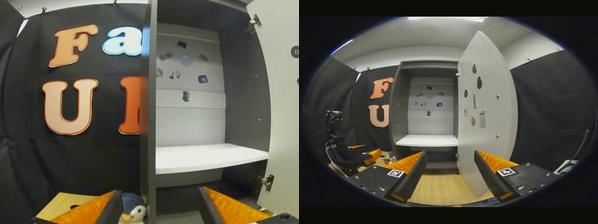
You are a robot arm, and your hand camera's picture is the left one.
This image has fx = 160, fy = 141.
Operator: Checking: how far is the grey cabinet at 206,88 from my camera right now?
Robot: Approx. 60.8 centimeters.
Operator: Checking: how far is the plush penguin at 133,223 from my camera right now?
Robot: Approx. 33.2 centimeters.
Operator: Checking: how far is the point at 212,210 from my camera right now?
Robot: Approx. 9.0 centimeters.
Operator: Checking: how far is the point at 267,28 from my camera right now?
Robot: Approx. 32.3 centimeters.
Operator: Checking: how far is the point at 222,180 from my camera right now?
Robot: Approx. 56.1 centimeters.
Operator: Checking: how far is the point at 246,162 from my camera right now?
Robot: Approx. 32.2 centimeters.
